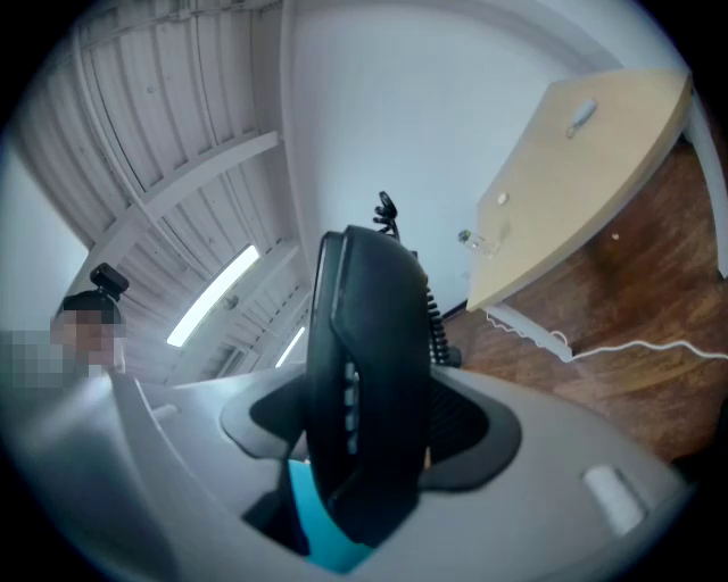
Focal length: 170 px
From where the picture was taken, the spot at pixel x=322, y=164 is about 1.31 meters away.
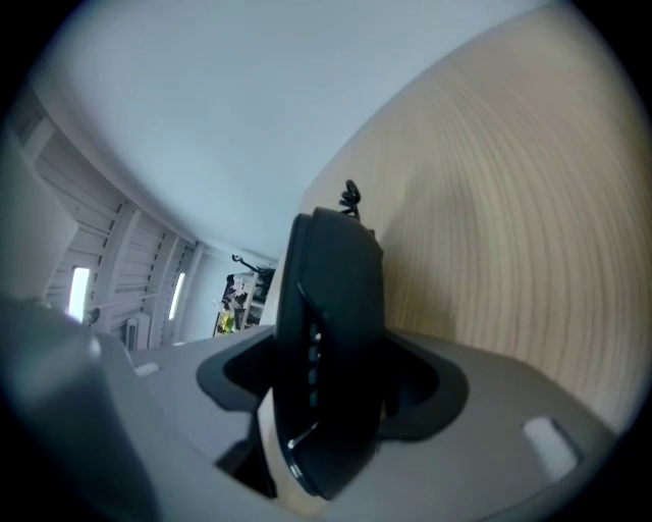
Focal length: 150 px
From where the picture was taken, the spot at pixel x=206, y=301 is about 3.67 meters away.
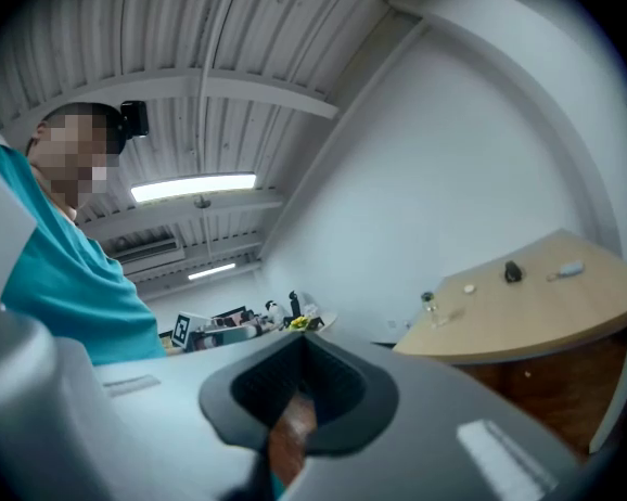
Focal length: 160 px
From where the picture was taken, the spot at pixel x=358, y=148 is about 1.39 meters away.
